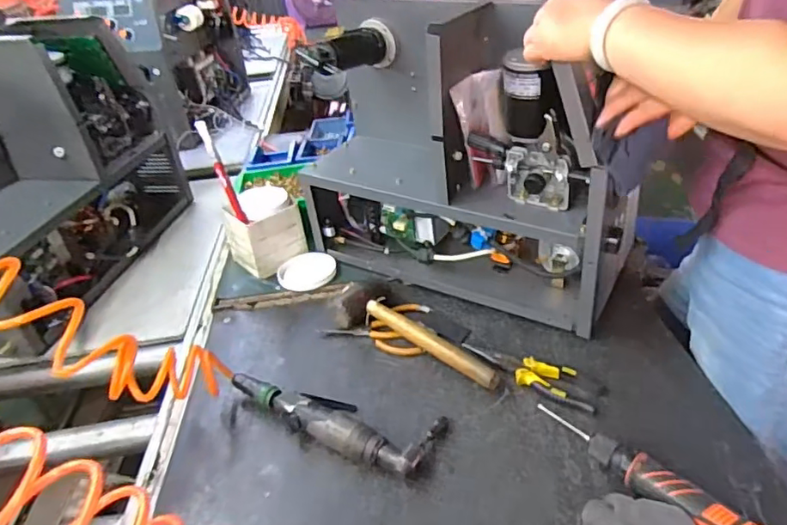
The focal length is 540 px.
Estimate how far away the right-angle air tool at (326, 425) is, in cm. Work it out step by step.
Edges: (230, 381), (448, 429)
Actual size across the line of sight ≈ 28.5 cm
Apparent size = √((448 − 230)² + (429 − 381)²) = 223 px
Depth = focal length × actual size / apparent size = 540 × 28.5 / 223 = 69.0 cm
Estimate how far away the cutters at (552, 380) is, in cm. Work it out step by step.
Edges: (493, 355), (600, 396)
Actual size across the line of sight ≈ 15.5 cm
Apparent size = √((600 − 493)² + (396 − 355)²) = 115 px
Depth = focal length × actual size / apparent size = 540 × 15.5 / 115 = 72.8 cm
